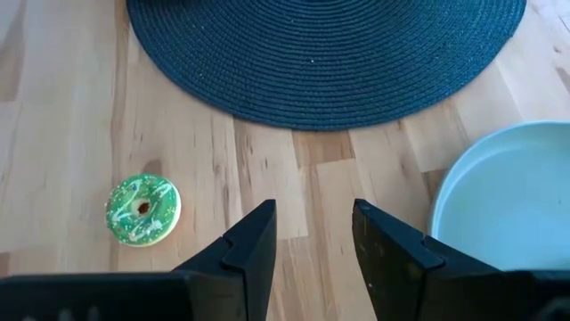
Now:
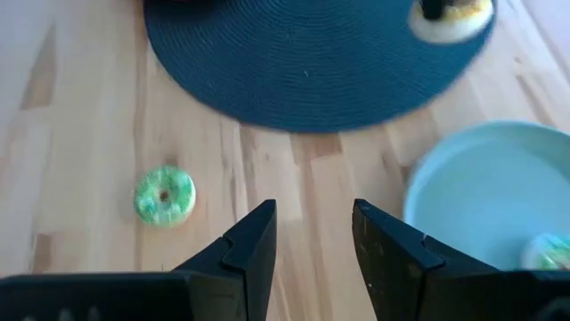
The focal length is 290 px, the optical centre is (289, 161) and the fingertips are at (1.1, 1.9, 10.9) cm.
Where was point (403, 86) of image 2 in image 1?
[425, 77]
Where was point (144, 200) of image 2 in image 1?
[119, 214]
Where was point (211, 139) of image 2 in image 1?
[201, 140]
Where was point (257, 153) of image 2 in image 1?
[255, 156]
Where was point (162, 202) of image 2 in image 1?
[140, 216]
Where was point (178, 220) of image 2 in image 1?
[159, 236]
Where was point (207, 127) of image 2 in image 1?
[197, 127]
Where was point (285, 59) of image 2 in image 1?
[287, 46]
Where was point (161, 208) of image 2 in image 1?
[139, 222]
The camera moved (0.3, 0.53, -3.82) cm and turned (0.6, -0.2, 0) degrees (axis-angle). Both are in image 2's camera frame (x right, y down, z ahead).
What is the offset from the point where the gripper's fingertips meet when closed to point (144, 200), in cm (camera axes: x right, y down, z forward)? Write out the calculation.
Same point in image 1: (119, 214)
Lens distortion: small
Corrected for the turn = (119, 214) rotated by (-0.6, 0.2, 0) degrees = (120, 217)
Shift in x = 120 - 144 = -24 px
Pixels from centre = 120 - 289 = -169 px
Depth = (focal length · move right - pixels from centre · move ahead) / shift = (290 · 0.3 - (-169) · (-3.82)) / (-24) = (87 - 645.58) / (-24) = -558.58 / (-24) = 23.3 cm
Right of the camera ≈ -11.8 cm
Down from the camera ≈ 3.1 cm
Offset = (right, down, depth) - fingertips = (-11.8, 3.1, 23.3) - (1.1, 1.9, 10.9) = (-12.9, 1.2, 12.4) cm
If I closed now, would that point be between the fingertips? no
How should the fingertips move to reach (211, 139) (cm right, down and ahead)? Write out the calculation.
Same point in image 1: (201, 140)
Lens distortion: small
Corrected for the turn = (201, 140) rotated by (-0.6, 0.2, 0) degrees = (202, 143)
Shift in x = 202 - 211 = -9 px, too small to triangulate
Depth ≈ 26.8 cm
Right of the camera = (x - centre x) · depth / focal length = (211 - 289) · 26.8 / 290 = -7.2 cm
Down from the camera = (y - centre y) · depth / focal length = (139 - 161) · 26.8 / 290 = -2.0 cm
Offset = (right, down, depth) - fingertips = (-7.2, -2.0, 26.8) - (1.1, 1.9, 10.9) = (-8.3, -3.9, 15.9) cm
If I closed now, would that point be between the fingertips? no
